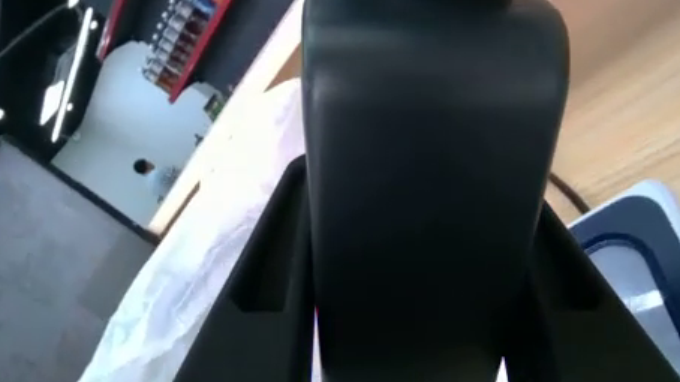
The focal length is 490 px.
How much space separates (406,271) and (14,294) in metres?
0.767

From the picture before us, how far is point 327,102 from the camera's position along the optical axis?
0.201 feet

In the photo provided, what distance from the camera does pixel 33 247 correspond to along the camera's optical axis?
2.128ft

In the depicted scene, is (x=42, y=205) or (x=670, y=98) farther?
(x=42, y=205)

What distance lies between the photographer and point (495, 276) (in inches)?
3.04

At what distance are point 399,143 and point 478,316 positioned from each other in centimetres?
3.8

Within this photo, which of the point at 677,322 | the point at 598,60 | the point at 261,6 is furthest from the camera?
the point at 261,6

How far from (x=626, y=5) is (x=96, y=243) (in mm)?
635

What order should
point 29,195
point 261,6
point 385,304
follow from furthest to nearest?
point 261,6
point 29,195
point 385,304

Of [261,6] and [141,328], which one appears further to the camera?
[261,6]

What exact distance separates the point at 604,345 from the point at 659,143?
0.214 m

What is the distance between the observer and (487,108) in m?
0.060

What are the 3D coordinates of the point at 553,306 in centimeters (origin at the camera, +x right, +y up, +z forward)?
(3.6, -1.9, 8.1)

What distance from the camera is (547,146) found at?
0.063 metres

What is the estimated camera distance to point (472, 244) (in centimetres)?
7.3

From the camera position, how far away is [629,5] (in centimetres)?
31.7

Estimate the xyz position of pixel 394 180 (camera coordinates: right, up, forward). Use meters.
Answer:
(0.008, 0.001, 0.067)

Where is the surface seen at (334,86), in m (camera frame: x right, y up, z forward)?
(-0.001, 0.013, 0.060)

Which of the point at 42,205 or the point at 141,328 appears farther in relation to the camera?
the point at 42,205

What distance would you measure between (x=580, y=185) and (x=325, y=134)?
25.2 cm

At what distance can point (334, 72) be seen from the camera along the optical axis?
60 mm

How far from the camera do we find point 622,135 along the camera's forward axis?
26.5cm
